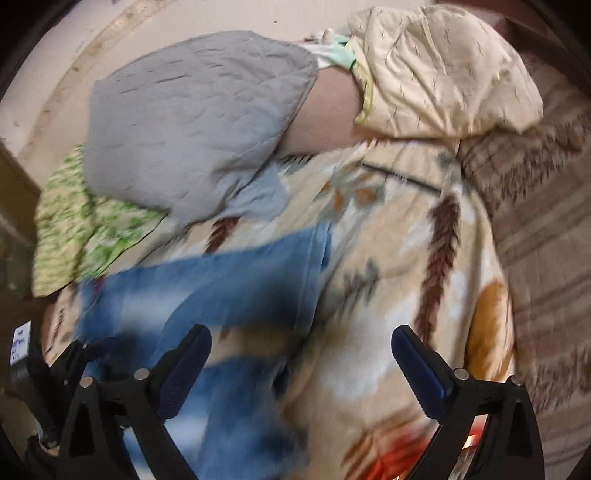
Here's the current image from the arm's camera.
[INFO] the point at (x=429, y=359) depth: 2.8 in
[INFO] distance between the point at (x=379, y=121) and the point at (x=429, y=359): 15.7 in
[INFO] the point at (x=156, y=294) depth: 11.9 in
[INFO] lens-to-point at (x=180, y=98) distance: 10.3 in
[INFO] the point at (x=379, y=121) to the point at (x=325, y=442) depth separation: 6.0 in
